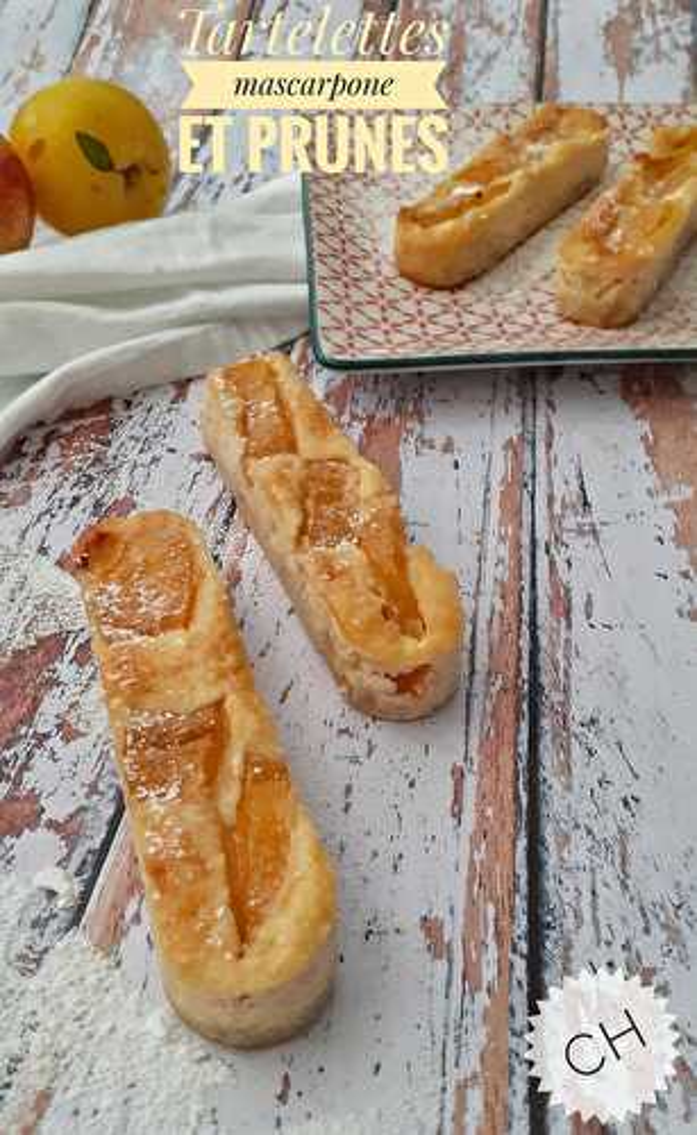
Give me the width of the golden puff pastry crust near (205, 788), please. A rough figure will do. roughly 0.03 m
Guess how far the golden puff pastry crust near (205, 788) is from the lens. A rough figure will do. roughly 0.46 m
